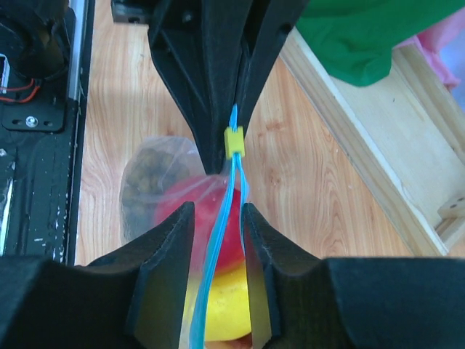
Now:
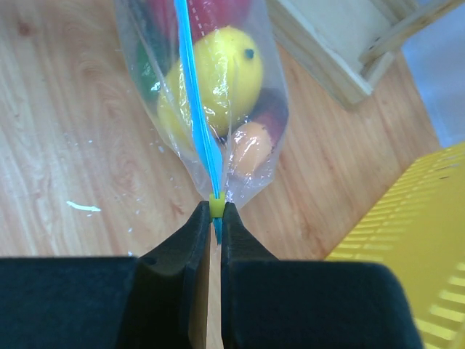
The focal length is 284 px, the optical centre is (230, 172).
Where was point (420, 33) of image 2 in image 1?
out of view
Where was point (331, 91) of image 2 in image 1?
[404, 237]
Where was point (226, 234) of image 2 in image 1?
on the gripper
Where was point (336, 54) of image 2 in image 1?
[417, 210]
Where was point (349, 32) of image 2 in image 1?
[432, 184]
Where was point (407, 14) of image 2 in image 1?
out of view
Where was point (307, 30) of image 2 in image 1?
[394, 183]
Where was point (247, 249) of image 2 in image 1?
on the gripper
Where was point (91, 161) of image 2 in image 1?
hidden
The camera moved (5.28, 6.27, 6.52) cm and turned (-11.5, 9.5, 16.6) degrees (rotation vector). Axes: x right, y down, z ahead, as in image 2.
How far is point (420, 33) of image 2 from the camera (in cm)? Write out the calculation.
In image 1: out of view, so can't triangulate
Depth ~ 51.5 cm
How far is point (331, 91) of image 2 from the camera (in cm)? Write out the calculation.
In image 1: (404, 237)
Lens distortion: small
With the camera's turn undone = (404, 237) rotated by (11.5, -9.5, -16.6) degrees = (346, 136)
Parallax in y = 136 - 91 = 45 px
Pixels from centre = 136 - 172 = -36 px
Depth = (focal length * move down - pixels from centre * move ahead) / parallax = (284 * 6.27 - (-36) * 6.52) / 45 = (1780.68 - (-234.72)) / 45 = 2015.4 / 45 = 44.8 cm
